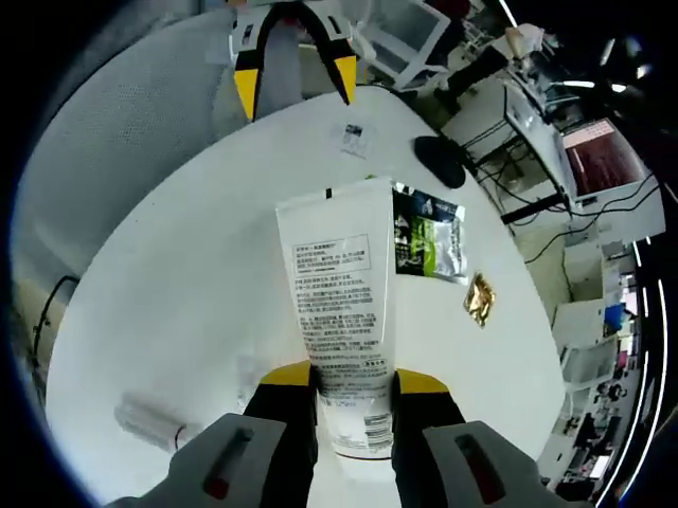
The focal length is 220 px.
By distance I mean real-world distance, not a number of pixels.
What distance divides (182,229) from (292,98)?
22.0cm

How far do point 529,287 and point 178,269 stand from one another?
1.870 ft

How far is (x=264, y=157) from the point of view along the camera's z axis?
8.32 inches

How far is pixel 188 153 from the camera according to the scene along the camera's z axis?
0.596 ft

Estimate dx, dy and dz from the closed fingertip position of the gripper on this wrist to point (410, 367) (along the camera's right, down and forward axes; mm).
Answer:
(54, 60, 101)

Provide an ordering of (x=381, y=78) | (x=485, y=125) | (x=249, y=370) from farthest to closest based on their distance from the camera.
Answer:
(x=485, y=125) → (x=381, y=78) → (x=249, y=370)

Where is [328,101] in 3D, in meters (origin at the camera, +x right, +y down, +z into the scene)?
(-0.035, -0.239, 0.260)

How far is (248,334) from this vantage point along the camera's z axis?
177mm

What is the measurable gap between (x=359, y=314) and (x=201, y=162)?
232 millimetres

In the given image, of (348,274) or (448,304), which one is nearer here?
(348,274)

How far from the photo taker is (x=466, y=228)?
30.5 cm

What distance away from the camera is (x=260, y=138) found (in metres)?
0.21

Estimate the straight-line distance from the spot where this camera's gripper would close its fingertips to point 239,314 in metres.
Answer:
0.12

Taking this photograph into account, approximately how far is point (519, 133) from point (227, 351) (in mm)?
537

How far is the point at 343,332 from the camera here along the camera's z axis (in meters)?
0.10

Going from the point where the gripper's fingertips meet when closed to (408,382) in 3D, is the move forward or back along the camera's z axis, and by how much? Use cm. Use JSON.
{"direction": "back", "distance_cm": 3.8}

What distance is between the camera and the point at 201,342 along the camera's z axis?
6.24 inches

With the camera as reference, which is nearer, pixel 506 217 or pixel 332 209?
pixel 332 209

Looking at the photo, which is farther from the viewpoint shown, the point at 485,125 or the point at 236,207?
the point at 485,125

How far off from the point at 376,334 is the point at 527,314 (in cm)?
42.9

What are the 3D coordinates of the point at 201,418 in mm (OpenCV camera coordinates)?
(-144, 146, 139)

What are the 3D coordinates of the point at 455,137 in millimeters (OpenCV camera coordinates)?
(766, -968, 1359)

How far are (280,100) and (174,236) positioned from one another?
21.3cm

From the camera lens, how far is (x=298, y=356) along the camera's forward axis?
7.44 inches

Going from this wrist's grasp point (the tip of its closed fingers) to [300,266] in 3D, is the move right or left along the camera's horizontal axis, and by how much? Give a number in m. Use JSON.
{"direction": "left", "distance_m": 0.034}

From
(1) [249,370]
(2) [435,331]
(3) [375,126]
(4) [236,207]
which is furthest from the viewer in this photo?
(3) [375,126]

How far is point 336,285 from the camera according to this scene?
0.09 metres
